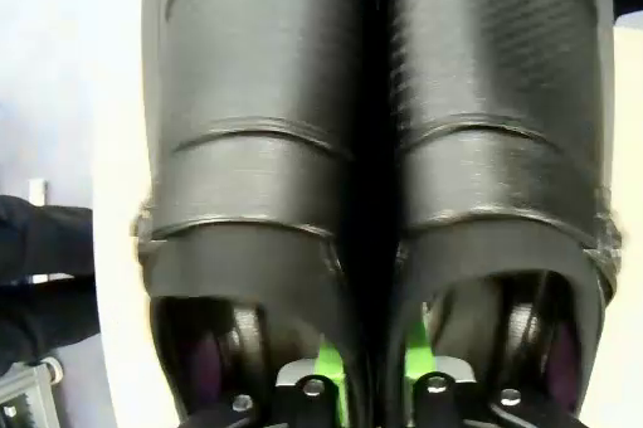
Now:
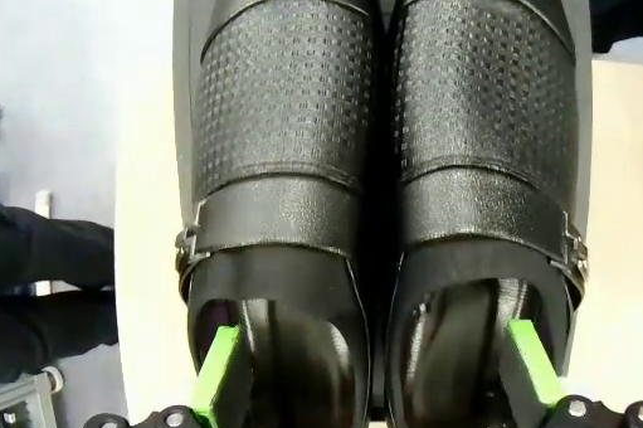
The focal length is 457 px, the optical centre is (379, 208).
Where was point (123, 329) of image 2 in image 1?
[104, 325]
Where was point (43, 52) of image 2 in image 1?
[34, 38]
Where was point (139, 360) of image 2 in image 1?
[121, 359]
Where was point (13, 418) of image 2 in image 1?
[13, 411]
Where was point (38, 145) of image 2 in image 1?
[31, 133]
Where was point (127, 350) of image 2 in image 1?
[108, 348]
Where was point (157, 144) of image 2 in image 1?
[134, 125]
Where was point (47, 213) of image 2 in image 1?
[42, 202]
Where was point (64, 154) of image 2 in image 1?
[57, 141]
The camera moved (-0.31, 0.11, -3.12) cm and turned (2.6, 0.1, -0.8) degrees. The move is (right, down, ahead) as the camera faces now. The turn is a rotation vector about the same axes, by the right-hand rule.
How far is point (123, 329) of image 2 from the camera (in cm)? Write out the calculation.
Match in image 1: (104, 325)
Lens distortion: too large to triangulate
Depth ~ 31.2 cm
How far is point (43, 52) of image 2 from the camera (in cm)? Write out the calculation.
Match in image 1: (34, 38)
Lens distortion: too large to triangulate
Depth ~ 120.4 cm
